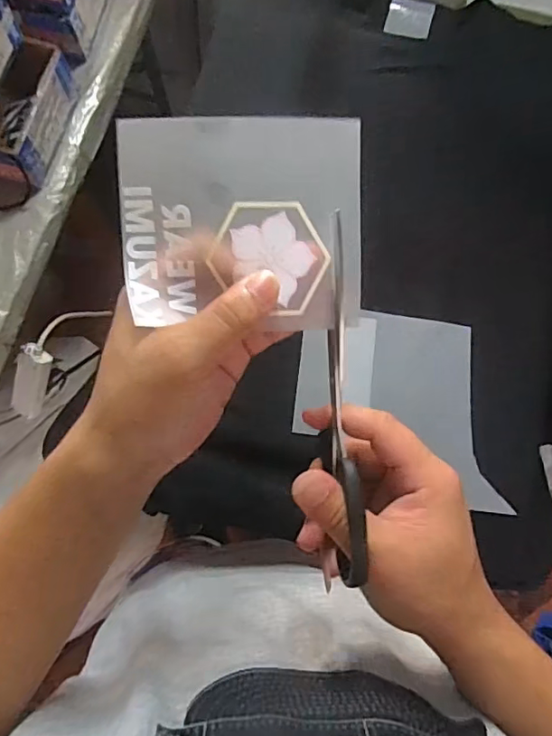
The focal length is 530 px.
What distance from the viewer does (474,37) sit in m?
0.591

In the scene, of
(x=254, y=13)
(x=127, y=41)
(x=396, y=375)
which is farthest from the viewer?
(x=127, y=41)

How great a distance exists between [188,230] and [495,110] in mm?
479

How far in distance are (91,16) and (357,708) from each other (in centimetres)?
83.2

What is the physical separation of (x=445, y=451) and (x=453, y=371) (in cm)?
7.3

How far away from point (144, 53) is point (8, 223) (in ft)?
1.937

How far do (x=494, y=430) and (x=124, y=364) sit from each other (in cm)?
35.4

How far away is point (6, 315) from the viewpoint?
25.52 inches

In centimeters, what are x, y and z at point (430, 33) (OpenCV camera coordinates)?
(18.2, -39.3, 59.7)

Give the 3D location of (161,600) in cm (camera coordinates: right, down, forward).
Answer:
(-9.6, 19.3, 45.3)

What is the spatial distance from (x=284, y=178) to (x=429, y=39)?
488 millimetres

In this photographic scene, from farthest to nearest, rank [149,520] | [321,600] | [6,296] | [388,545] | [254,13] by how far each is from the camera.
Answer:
[149,520], [6,296], [254,13], [321,600], [388,545]

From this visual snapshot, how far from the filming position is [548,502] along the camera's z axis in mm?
492

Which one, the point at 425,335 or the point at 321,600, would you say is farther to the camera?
the point at 425,335

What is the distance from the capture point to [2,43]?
1.943 feet

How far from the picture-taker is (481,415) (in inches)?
18.74

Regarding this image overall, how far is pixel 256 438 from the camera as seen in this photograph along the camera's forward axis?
0.477m

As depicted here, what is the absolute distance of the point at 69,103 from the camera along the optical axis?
27.04 inches

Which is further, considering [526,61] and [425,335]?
[526,61]

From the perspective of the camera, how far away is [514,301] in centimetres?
49.3

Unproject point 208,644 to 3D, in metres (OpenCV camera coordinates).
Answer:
(-0.042, 0.170, 0.338)

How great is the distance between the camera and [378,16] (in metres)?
0.597

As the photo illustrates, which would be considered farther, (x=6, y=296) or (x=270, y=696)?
(x=6, y=296)
